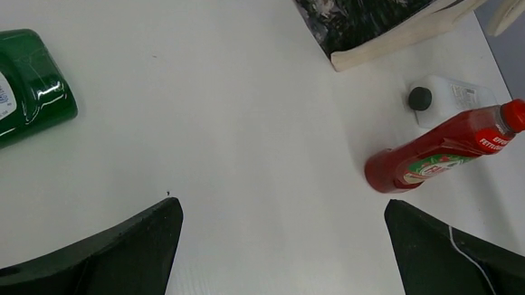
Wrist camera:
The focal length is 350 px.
Of the green bottle at (x=37, y=101) and the label at (x=435, y=165), the fingers are closer to the green bottle.
With respect to the fingers, the red bottle at (x=477, y=133) is located on the right.
